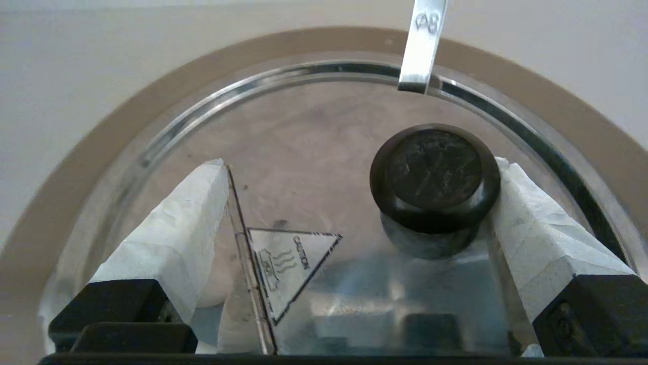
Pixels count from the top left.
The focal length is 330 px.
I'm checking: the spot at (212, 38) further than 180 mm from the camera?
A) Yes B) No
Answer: A) Yes
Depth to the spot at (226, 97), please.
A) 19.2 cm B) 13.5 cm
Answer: A) 19.2 cm
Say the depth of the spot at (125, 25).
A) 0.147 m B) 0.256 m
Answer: B) 0.256 m
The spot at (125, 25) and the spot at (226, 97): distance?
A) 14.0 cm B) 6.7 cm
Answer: A) 14.0 cm
